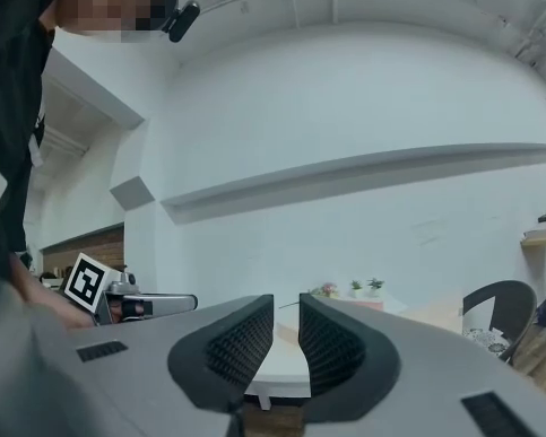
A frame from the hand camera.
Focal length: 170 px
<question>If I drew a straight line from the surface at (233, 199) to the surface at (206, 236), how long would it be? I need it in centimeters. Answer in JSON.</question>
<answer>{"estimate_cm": 31.4}</answer>
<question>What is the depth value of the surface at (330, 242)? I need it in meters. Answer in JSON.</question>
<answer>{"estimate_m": 0.917}</answer>
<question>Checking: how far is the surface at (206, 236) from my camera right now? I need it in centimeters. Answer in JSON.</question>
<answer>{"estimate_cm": 112.4}</answer>
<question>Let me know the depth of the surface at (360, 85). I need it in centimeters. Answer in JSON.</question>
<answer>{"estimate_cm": 87.9}</answer>
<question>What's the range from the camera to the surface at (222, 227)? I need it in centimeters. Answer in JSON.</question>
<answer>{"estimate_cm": 110.4}</answer>
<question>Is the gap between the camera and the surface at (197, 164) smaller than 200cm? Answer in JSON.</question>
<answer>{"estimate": true}</answer>
